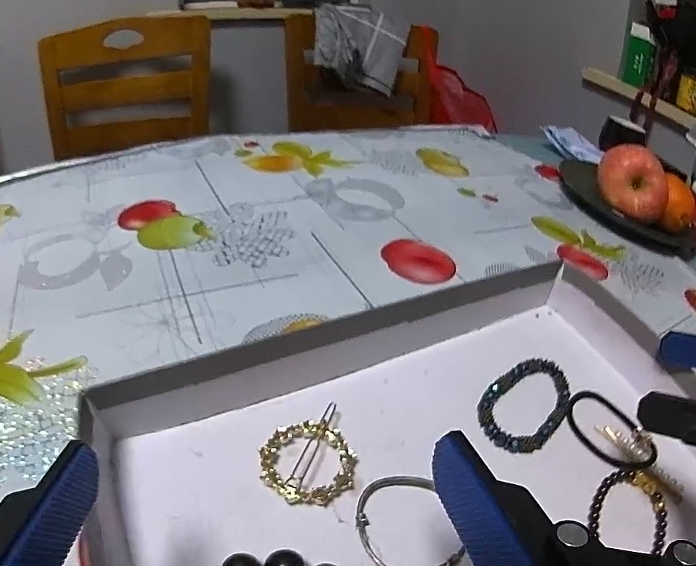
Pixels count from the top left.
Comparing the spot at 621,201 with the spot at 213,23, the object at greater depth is the spot at 213,23.
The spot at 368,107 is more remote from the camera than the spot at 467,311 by thirty-six inches.
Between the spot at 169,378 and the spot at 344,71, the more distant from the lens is the spot at 344,71.
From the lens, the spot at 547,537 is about three inches away.
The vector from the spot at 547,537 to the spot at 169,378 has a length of six inches.
